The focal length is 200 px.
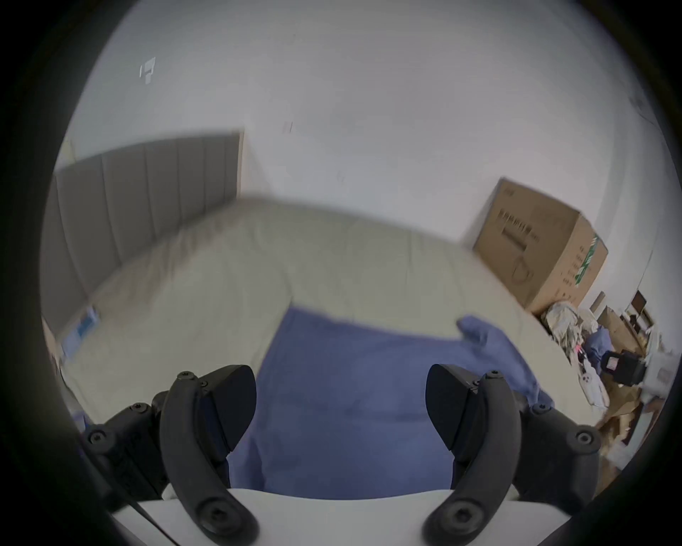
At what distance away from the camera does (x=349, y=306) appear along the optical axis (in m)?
0.467

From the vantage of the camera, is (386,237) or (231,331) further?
(386,237)

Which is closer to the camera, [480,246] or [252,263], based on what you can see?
[252,263]

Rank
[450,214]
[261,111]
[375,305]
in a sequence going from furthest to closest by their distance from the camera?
[450,214]
[261,111]
[375,305]

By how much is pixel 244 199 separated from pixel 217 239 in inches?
19.27

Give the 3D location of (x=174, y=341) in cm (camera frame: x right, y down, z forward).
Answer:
(-31.3, 12.6, 27.9)

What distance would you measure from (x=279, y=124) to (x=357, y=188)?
22.31 inches

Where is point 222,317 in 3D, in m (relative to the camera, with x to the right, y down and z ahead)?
(-0.241, 0.089, 0.357)

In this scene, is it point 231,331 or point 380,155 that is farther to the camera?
point 380,155

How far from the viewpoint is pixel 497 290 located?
28.17 inches

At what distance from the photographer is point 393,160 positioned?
0.928 metres

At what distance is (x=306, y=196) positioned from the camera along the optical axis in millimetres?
1072

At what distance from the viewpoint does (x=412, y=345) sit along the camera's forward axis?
40.3 centimetres

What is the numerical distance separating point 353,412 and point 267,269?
399 mm

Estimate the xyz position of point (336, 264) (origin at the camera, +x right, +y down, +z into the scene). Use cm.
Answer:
(-1.4, -2.8, 60.3)

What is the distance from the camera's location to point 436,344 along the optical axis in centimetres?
41.5

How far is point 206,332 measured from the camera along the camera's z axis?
1.046 feet

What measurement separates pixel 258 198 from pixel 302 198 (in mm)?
254

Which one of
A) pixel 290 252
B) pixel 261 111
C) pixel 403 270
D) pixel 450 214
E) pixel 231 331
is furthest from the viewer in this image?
pixel 450 214

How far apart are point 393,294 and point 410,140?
844 mm

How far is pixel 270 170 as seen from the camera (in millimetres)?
998

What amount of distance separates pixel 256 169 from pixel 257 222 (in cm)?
49.4

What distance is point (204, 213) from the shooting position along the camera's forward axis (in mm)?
752
